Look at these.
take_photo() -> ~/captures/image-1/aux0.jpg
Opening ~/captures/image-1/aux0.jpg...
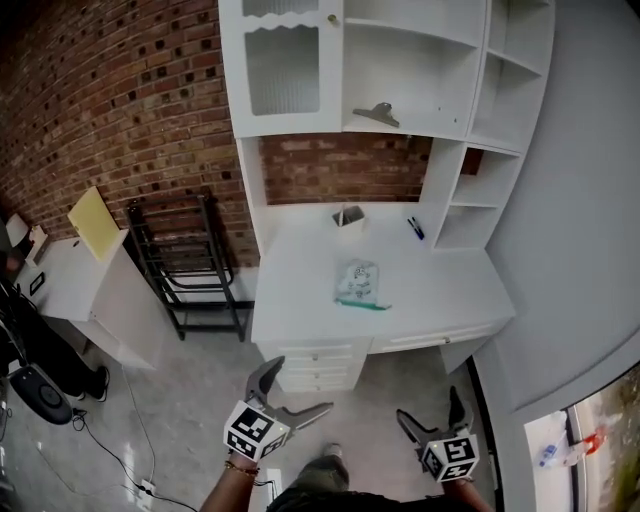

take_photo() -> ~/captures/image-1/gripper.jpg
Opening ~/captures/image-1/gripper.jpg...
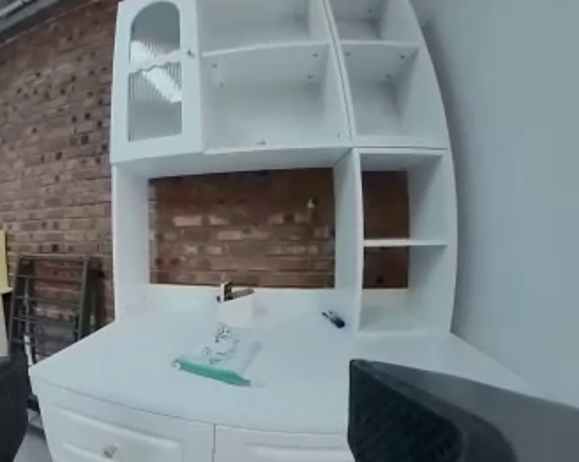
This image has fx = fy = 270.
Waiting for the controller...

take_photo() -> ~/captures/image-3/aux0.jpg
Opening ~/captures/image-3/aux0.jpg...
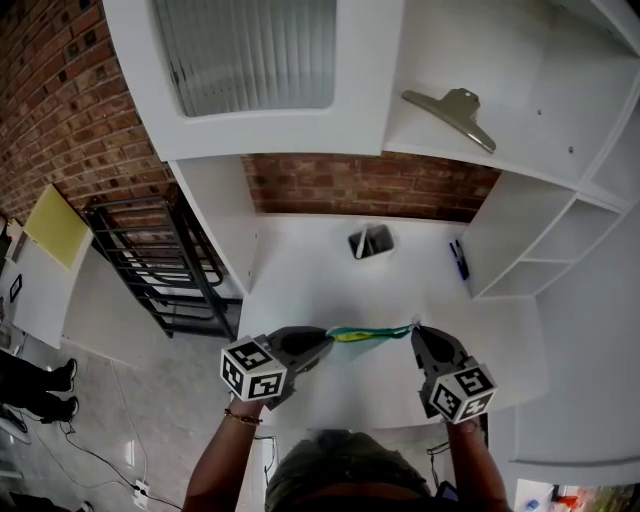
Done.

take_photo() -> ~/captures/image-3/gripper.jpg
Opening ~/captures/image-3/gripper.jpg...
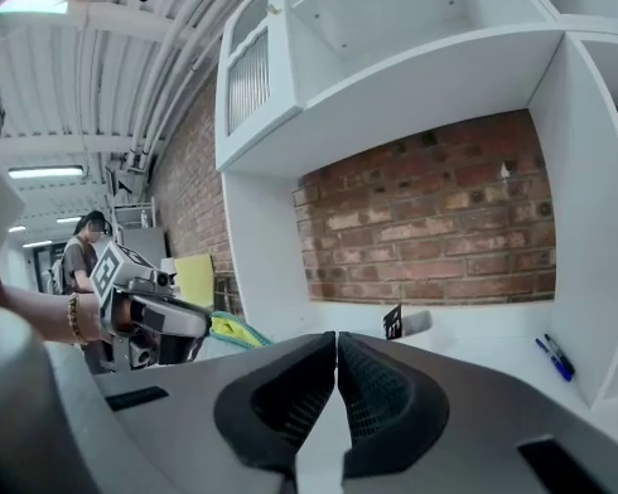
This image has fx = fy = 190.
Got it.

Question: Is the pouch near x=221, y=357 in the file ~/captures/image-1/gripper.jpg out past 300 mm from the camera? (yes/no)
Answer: Yes

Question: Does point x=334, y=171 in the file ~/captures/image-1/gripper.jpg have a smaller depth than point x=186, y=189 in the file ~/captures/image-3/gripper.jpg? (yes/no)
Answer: Yes

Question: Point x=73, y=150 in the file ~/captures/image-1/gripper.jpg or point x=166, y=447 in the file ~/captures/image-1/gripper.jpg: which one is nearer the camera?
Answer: Point x=166, y=447 in the file ~/captures/image-1/gripper.jpg

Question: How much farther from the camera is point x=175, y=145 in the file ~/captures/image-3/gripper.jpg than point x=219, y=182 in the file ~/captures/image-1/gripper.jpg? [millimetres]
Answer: 741 mm

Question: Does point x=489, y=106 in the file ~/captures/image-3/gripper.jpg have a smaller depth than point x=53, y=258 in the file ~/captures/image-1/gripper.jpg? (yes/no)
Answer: Yes

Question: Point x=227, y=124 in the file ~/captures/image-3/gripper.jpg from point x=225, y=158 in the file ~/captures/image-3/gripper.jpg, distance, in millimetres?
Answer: About 96 mm

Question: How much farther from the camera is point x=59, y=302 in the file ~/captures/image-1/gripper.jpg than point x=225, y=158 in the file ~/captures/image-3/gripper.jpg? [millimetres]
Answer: 500 mm

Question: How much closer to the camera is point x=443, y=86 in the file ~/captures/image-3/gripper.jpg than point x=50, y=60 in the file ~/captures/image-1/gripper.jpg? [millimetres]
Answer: 723 mm

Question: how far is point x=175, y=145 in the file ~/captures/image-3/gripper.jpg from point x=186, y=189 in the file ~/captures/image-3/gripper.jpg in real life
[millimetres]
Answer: About 710 mm

